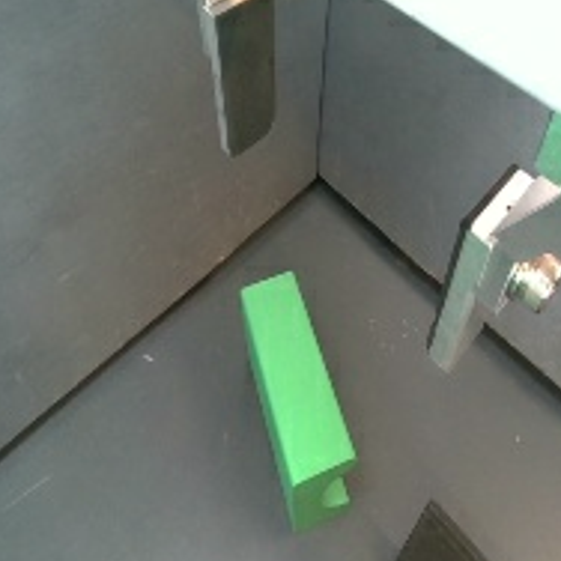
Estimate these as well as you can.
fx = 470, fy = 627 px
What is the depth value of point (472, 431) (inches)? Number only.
11.7

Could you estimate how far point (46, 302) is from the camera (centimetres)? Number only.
31.3

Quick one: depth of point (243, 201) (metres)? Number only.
0.379

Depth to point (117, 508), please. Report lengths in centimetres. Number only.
28.6

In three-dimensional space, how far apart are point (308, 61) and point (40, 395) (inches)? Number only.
11.2

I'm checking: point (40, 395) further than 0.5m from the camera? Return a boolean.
False

